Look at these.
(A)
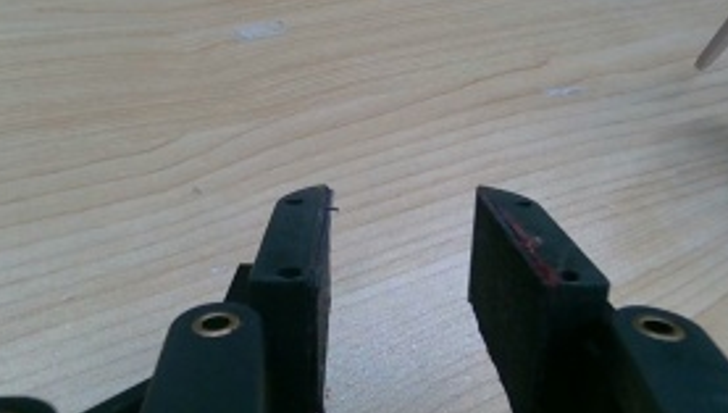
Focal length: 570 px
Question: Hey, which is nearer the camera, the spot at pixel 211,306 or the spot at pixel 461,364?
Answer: The spot at pixel 211,306, I think.

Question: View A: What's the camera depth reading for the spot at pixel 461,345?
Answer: 0.147 m from the camera.

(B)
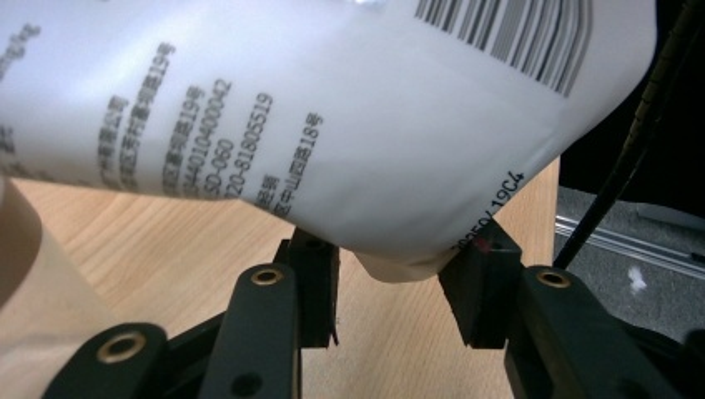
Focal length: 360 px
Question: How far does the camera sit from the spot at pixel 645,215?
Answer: Close to 1.085 m.

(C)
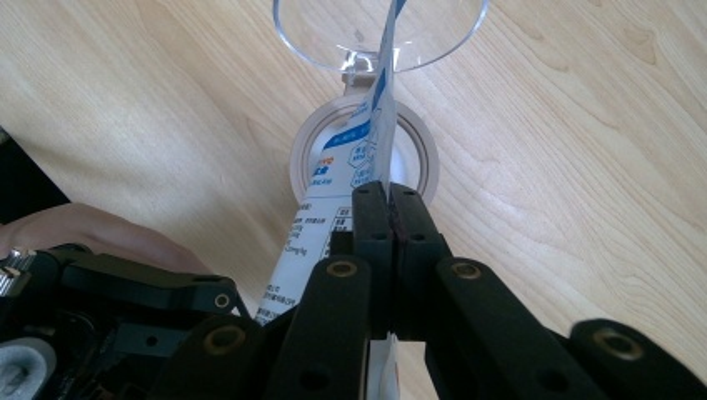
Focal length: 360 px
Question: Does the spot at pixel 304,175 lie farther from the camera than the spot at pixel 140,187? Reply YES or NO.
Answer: NO.

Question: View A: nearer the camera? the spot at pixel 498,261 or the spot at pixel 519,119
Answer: The closer one is the spot at pixel 498,261.

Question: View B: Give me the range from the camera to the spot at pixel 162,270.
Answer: I'd say 0.184 m.

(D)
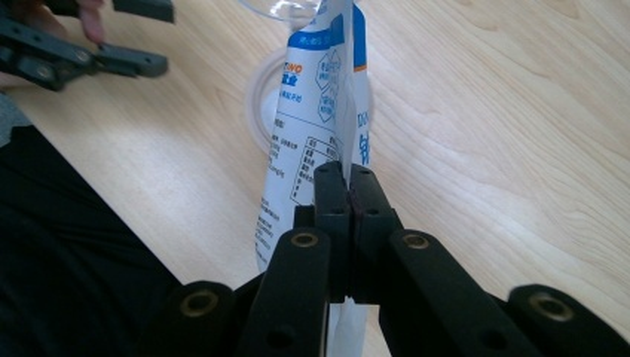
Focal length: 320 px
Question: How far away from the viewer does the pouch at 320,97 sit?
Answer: It's about 0.128 m away.

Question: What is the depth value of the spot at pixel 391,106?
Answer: Roughly 0.290 m from the viewpoint.

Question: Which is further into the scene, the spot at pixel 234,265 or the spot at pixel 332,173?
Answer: Looks like the spot at pixel 234,265.

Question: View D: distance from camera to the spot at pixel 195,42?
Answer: Approximately 0.293 m.

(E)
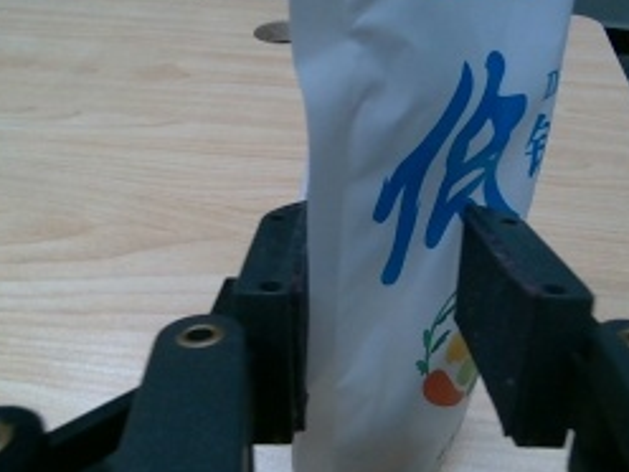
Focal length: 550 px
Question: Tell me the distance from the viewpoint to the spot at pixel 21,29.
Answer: Maybe 0.454 m.

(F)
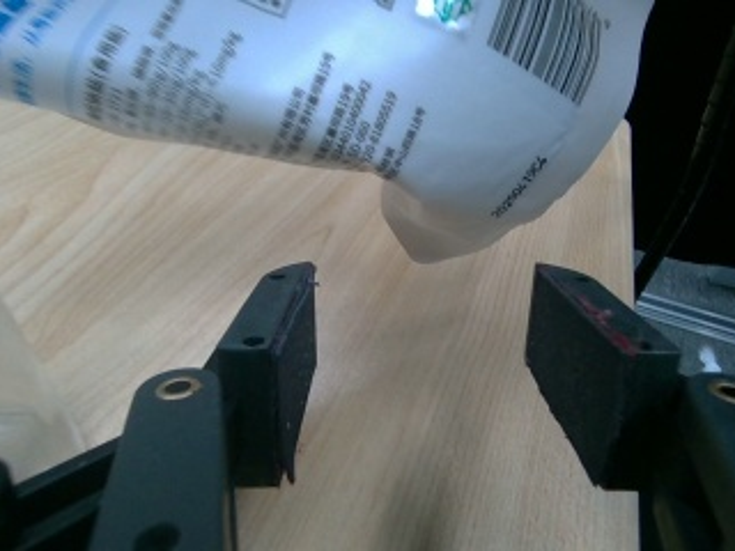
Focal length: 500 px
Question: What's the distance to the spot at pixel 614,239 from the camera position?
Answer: About 0.235 m.

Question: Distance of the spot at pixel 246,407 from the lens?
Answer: Estimated at 0.073 m.

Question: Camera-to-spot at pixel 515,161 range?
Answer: Around 0.117 m.

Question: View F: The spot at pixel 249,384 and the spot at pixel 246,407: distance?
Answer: roughly 0.004 m

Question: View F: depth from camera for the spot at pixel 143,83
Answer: 0.098 m, roughly.

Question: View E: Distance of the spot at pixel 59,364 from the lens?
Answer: Roughly 0.202 m.

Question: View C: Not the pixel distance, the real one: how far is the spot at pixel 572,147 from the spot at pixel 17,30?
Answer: I'd say 0.436 m.

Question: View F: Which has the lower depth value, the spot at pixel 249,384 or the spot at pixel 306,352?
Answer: The spot at pixel 249,384 is the nearer one.

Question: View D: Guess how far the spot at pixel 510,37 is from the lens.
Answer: I'd say 0.294 m.

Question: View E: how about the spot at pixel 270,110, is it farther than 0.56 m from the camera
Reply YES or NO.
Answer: NO.

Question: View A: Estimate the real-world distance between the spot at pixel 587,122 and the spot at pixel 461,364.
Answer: About 0.121 m, straight-line.

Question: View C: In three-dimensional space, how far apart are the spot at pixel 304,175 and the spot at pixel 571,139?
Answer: roughly 0.233 m

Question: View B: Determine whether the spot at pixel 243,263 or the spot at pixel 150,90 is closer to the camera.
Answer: That would be the spot at pixel 150,90.

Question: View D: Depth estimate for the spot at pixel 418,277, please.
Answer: 0.061 m.

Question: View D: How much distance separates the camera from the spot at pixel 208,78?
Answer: 0.291 m or so.

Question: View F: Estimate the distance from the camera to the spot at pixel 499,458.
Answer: Approximately 0.146 m.

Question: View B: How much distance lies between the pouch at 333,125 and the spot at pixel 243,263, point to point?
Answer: Roughly 0.155 m.

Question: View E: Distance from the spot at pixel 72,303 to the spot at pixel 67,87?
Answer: approx 0.204 m

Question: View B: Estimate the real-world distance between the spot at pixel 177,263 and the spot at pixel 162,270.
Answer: Straight line: 0.008 m.

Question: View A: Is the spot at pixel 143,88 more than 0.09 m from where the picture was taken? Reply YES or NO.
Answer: YES.

